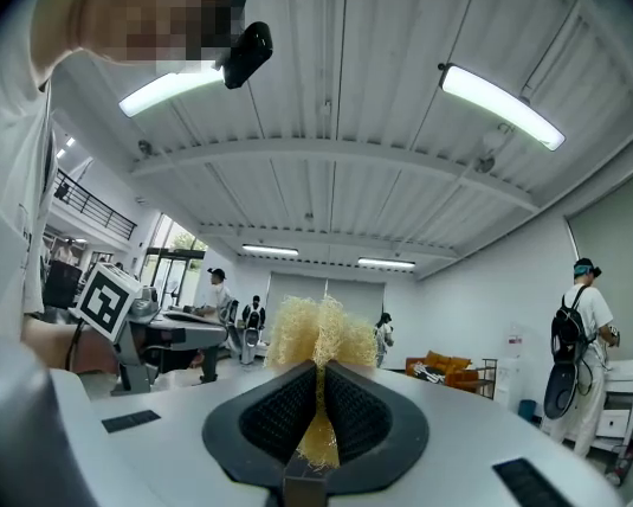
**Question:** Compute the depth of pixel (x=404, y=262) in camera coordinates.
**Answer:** around 3.45 m

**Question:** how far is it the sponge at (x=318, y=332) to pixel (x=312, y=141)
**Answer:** around 1.90 m

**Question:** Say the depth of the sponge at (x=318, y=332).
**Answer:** around 0.11 m

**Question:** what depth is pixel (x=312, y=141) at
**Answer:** around 1.62 m

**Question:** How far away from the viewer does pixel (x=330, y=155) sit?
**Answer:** around 1.60 m

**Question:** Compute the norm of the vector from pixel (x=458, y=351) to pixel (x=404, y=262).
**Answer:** around 2.19 m

